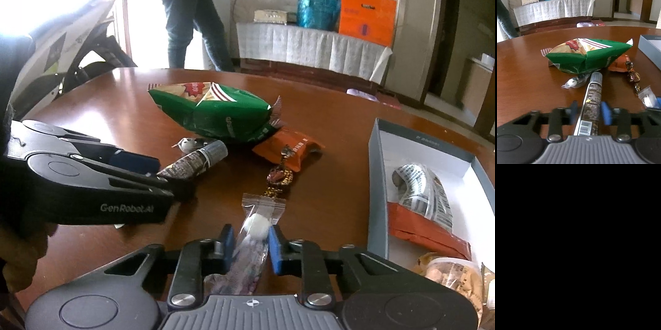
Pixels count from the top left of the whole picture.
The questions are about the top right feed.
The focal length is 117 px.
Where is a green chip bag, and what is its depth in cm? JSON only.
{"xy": [586, 55], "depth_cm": 16.8}
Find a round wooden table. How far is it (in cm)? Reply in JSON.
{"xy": [516, 72], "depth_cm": 23.1}
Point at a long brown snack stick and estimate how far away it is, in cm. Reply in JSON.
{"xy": [593, 96], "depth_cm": 15.9}
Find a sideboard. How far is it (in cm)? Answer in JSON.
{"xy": [555, 10], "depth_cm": 147.0}
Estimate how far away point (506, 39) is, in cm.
143.2
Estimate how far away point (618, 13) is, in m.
2.876
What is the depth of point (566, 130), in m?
0.142
